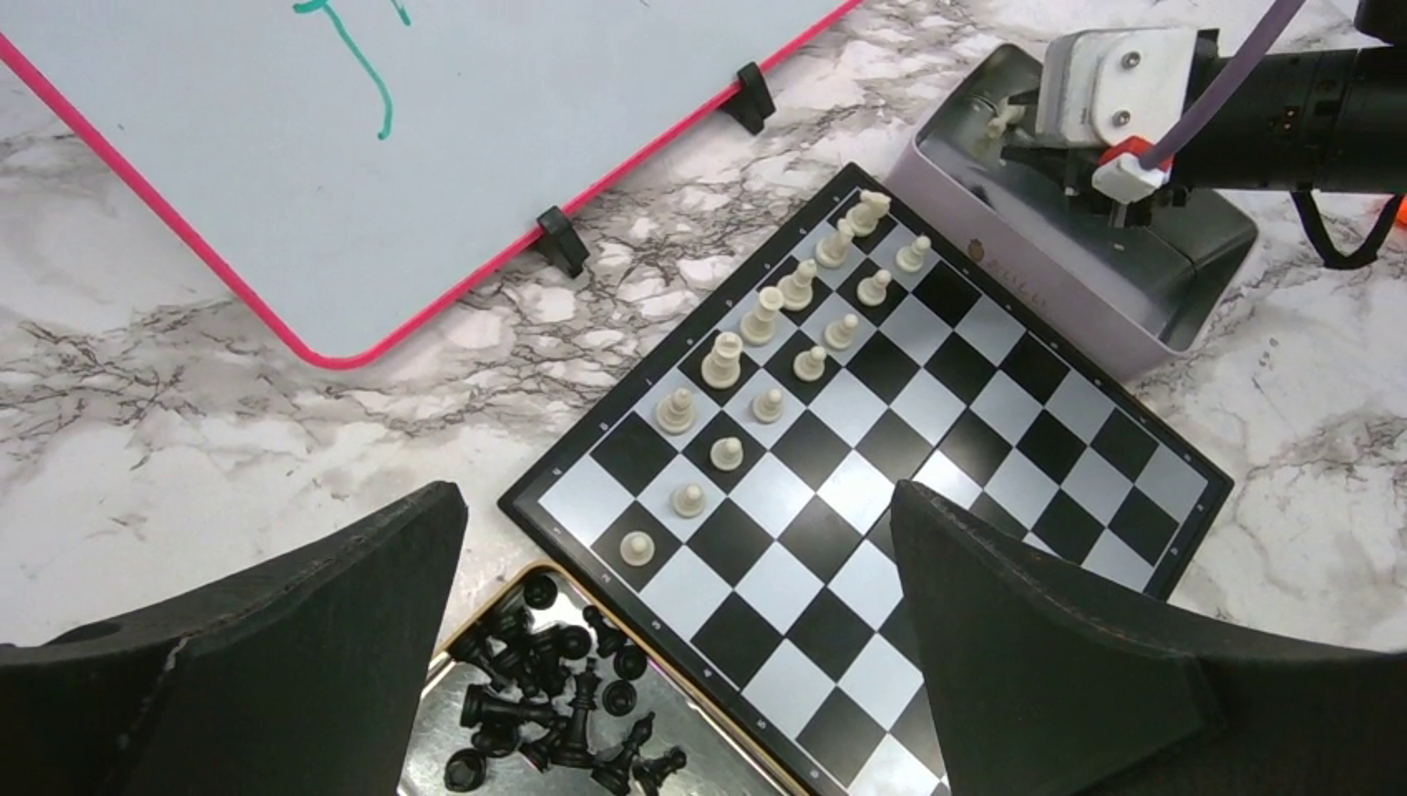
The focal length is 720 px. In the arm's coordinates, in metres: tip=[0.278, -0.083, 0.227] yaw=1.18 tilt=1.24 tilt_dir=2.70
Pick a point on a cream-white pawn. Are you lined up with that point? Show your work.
Cream-white pawn: pixel (759, 322)
Going straight down, the gripper lands at: (633, 597)
Gap right in the picture ≈ 0.060 m
Gap up in the picture ≈ 0.136 m
Picture right, in the arm's axes = (cos(yaw), sin(yaw)) = (cos(1.18), sin(1.18)) = (0.381, 0.925)
Picture up, in the arm's axes = (-sin(yaw), cos(yaw)) = (-0.925, 0.381)
Move = gap right × picture right + gap up × picture up = 0.060 × (0.381, 0.925) + 0.136 × (-0.925, 0.381) = (-0.103, 0.107) m
New position = tip + move = (0.278, -0.083) + (-0.103, 0.107) = (0.175, 0.024) m
Distance to move = √((-0.103)² + 0.107²) = 0.149 m
Lined up (within 0.02 m)? 0.149 ≥ 0.02, so no
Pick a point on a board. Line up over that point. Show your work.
Board: pixel (959, 405)
Going straight down, the gripper lands at: (633, 597)
Gap right in the picture ≈ 0.171 m
Gap up in the picture ≈ 0.101 m
Picture right, in the arm's axes = (cos(yaw), sin(yaw)) = (cos(1.18), sin(1.18)) = (0.381, 0.925)
Picture up, in the arm's axes = (-sin(yaw), cos(yaw)) = (-0.925, 0.381)
Move = gap right × picture right + gap up × picture up = 0.171 × (0.381, 0.925) + 0.101 × (-0.925, 0.381) = (-0.028, 0.197) m
New position = tip + move = (0.278, -0.083) + (-0.028, 0.197) = (0.250, 0.114) m
Distance to move = √((-0.028)² + 0.197²) = 0.199 m
Lined up before moving (within 0.02 m)? 0.199 ≥ 0.02, so no
